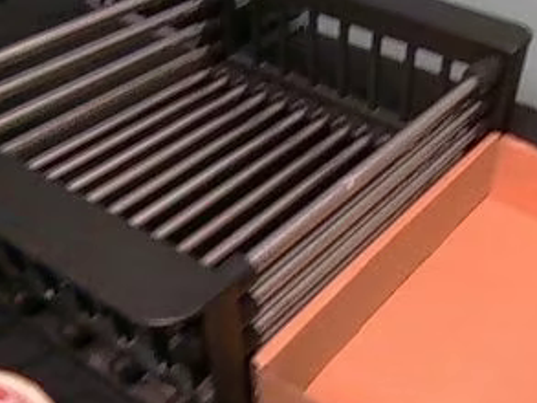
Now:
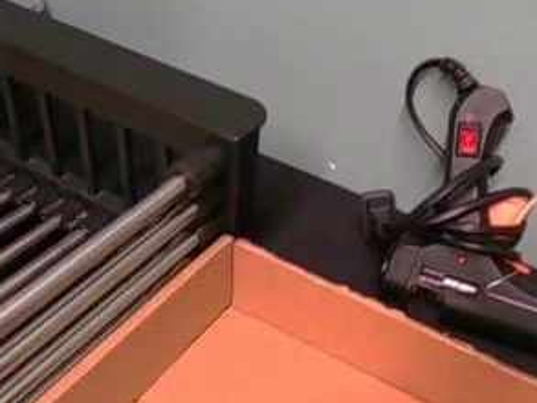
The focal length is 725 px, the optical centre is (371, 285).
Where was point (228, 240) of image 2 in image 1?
[496, 136]
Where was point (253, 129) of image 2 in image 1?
[524, 44]
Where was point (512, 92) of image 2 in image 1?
out of view
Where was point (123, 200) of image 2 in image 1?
[397, 113]
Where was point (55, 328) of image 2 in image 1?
[399, 179]
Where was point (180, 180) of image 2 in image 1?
[473, 79]
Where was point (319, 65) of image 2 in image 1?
out of view
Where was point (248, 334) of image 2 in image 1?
[504, 217]
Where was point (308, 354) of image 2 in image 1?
out of view
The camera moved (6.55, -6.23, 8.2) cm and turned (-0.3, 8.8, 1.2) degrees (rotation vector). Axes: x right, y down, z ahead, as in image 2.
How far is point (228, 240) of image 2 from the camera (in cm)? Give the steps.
Same point in image 1: (496, 136)
Lens distortion: small
Corrected for the turn = (496, 136) rotated by (0.3, -8.8, -1.2) degrees = (380, 133)
Parallax in x = 380 - 228 = 152 px
Pixels from centre = 380 - 371 = 9 px
Depth = (focal length * move right - pixels from centre * move ahead) / parallax = (725 * 6.55 - 9 * 8.2) / 152 = (4748.75 - 73.8) / 152 = 4674.95 / 152 = 30.8 cm
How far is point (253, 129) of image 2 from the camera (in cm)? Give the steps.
Same point in image 1: (524, 44)
Lens distortion: small
Corrected for the turn = (524, 44) rotated by (0.3, -8.8, -1.2) degrees = (406, 43)
Parallax in x = 406 - 253 = 153 px
Pixels from centre = 406 - 371 = 35 px
Depth = (focal length * move right - pixels from centre * move ahead) / parallax = (725 * 6.55 - 35 * 8.2) / 153 = (4748.75 - 287) / 153 = 4461.75 / 153 = 29.2 cm
